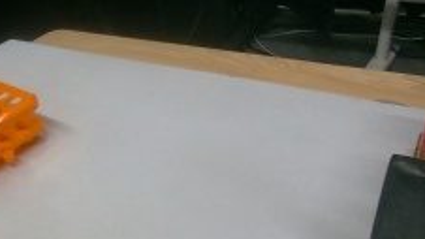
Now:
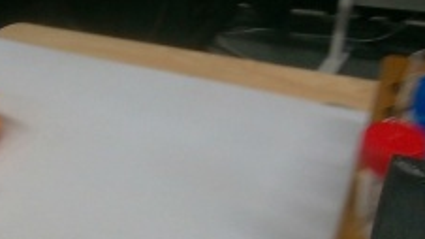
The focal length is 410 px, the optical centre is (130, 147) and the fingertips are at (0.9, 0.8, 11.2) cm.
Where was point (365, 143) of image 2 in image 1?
out of view
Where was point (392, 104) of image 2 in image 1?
out of view
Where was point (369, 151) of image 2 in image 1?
out of view
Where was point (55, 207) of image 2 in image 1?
[100, 207]
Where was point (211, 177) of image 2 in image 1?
[257, 176]
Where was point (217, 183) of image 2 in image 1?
[263, 182]
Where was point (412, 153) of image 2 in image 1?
out of view
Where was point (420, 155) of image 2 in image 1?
out of view
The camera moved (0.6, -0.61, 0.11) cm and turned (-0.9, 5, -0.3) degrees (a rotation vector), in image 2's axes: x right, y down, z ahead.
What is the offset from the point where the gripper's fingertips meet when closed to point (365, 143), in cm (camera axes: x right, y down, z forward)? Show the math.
In image 1: out of view, so can't triangulate
Depth ~ 14.3 cm
Right of the camera = (x - centre x) * depth / focal length = (365 - 130) * 14.3 / 410 = 8.2 cm
Down from the camera = (y - centre y) * depth / focal length = (143 - 147) * 14.3 / 410 = -0.1 cm
Offset = (right, down, depth) - fingertips = (8.2, -0.1, 14.3) - (0.9, 0.8, 11.2) = (7.3, -0.9, 3.1) cm
Between the fingers? no
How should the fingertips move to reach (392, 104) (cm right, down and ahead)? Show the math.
In image 1: out of view, so can't triangulate
Depth ~ 23.3 cm
Right of the camera ~ 15.1 cm
Down from the camera ~ -2.5 cm
Offset = (right, down, depth) - fingertips = (15.1, -2.5, 23.3) - (0.9, 0.8, 11.2) = (14.2, -3.3, 12.1) cm
Between the fingers? no
